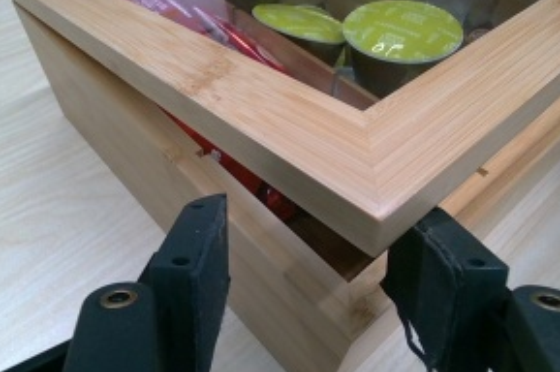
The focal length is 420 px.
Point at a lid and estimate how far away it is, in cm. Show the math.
Location: (404, 31)
Opposite edges: (343, 31), (462, 31)
Span in the image = 462 − 343 = 119 px
Physical span ≈ 5.3 cm
Distance = focal length × physical span ÷ span in the image = 420 × 5.3 ÷ 119 = 18.7 cm
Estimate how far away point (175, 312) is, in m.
0.074
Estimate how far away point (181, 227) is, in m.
0.086
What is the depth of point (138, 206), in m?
0.226
